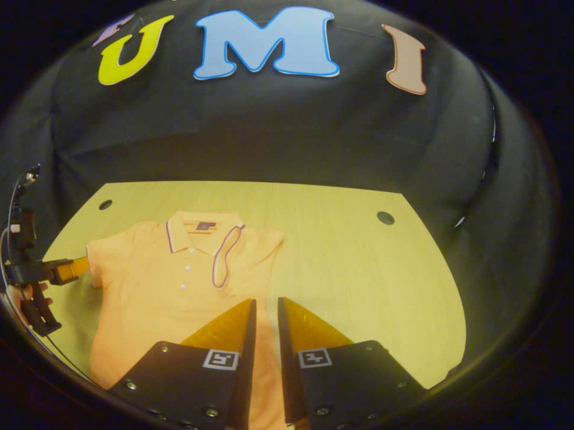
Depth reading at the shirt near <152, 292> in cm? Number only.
24.8
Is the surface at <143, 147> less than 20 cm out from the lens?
No
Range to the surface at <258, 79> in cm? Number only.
34.0
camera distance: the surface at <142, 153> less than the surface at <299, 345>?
No
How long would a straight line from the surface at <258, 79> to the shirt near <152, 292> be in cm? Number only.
55.8
